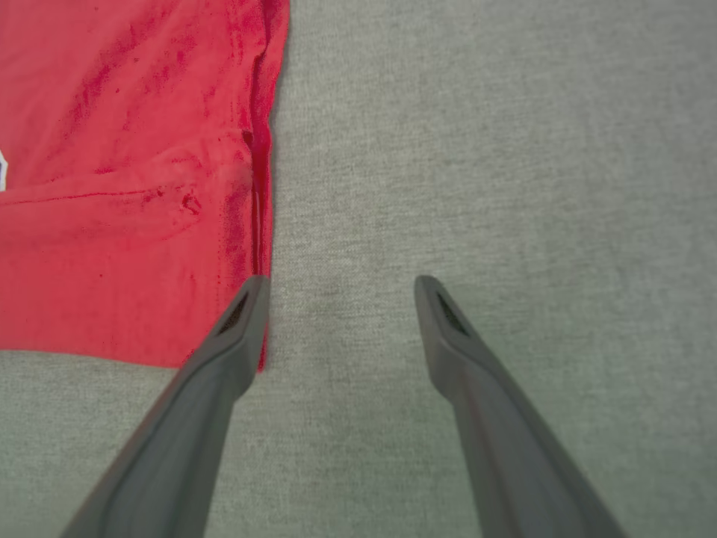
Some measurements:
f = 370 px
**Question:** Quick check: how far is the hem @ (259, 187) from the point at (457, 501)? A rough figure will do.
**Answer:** The real-world distance between the hem @ (259, 187) and the point at (457, 501) is approximately 14 centimeters.

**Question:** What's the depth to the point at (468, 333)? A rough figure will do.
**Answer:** From the lens, the point at (468, 333) is about 9 centimeters away.

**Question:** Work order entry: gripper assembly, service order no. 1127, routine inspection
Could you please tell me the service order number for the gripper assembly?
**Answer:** 1127

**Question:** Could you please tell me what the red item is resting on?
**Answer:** The red item is lying on a greyish-green, fabric-like surface.

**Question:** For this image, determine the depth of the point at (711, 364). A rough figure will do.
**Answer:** The depth at the point at (711, 364) is 12 centimeters.

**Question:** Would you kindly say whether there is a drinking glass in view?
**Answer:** No, there isn't.

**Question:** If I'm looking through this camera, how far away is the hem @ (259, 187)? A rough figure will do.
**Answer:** The hem @ (259, 187) is at a depth of 15 centimeters.

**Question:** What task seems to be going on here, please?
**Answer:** Handling or folding a cloth

